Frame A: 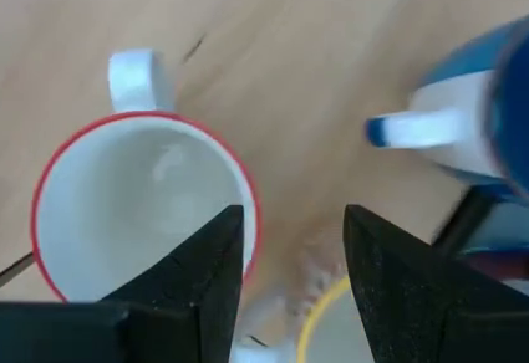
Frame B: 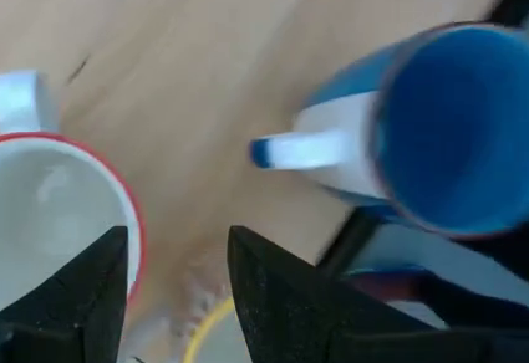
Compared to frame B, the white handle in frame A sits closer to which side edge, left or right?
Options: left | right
right
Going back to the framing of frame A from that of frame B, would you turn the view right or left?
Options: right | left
left
